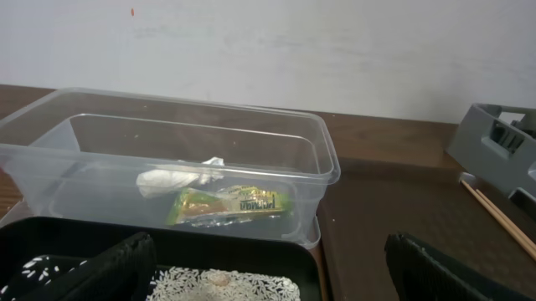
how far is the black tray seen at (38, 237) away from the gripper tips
25.4 centimeters.
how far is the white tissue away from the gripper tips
18.5 centimeters.
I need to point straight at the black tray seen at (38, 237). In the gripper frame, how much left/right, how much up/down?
Left by 20.5 centimeters and down by 10.2 centimeters.
